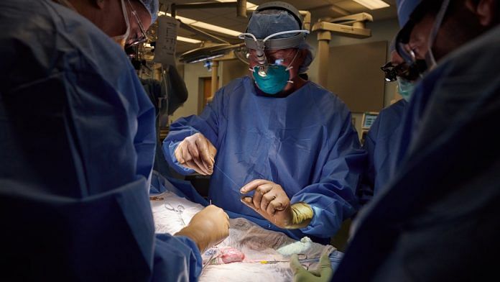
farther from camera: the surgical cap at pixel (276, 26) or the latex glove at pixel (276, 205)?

The surgical cap, I'd say.

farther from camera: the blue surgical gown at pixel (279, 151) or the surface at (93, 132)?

The blue surgical gown at pixel (279, 151), I'd say.

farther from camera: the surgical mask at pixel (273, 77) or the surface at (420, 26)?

The surgical mask at pixel (273, 77), I'd say.

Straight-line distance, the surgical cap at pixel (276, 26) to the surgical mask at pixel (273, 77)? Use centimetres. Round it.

About 16 centimetres, straight-line.

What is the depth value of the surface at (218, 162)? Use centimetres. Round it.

About 169 centimetres.

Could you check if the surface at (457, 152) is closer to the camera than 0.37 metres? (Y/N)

N

